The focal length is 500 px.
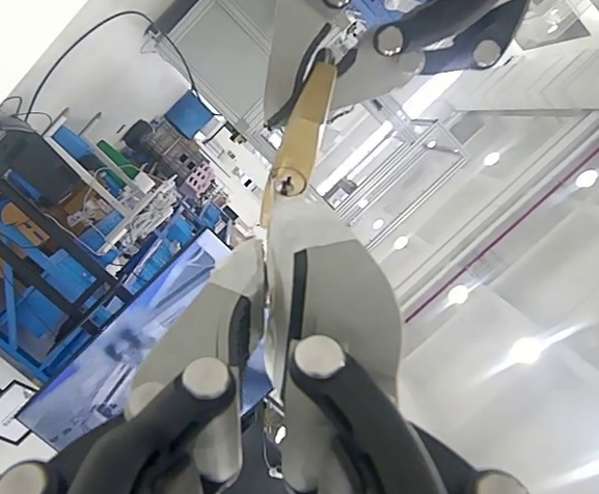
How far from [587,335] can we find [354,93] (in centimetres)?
473.8

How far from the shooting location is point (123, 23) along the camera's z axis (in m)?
2.576

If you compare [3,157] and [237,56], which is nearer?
[3,157]

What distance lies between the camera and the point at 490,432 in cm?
432.9

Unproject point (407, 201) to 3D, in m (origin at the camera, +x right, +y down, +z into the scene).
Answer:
(1.286, -0.517, 5.907)

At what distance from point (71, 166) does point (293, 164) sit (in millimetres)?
2402

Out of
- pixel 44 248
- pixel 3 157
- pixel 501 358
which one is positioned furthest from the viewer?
pixel 501 358

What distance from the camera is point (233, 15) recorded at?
117.79 inches

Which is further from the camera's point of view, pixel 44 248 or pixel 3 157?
pixel 44 248

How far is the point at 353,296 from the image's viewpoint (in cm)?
10.7

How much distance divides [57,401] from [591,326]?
403.6 centimetres

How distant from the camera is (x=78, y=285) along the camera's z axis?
2380mm

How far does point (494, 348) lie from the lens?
4.747 m

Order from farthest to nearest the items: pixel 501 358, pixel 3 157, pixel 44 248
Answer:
pixel 501 358 → pixel 44 248 → pixel 3 157

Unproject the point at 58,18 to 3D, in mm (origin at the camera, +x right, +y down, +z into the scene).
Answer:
(-228, -223, 454)

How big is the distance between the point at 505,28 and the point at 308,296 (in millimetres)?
112

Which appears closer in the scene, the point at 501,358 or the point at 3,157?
the point at 3,157

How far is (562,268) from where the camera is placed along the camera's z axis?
4736 millimetres

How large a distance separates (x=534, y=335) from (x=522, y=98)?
121.20 inches

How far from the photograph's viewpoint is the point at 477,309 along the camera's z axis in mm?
5135

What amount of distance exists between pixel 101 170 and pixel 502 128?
4.979 metres

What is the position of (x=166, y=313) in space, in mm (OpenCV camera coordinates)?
(-516, 273, 1996)

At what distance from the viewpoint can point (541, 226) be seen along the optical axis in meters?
5.205
